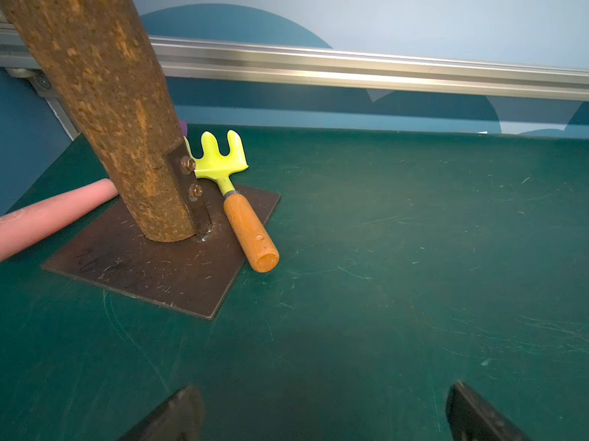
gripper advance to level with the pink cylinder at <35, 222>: 0.119 m
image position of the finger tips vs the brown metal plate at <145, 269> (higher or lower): lower
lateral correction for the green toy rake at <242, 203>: left
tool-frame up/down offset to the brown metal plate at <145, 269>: down: 0.027 m
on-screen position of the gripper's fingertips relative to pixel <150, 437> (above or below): above
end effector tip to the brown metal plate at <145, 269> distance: 0.184 m
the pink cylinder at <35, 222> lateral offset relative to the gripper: left: 0.229 m
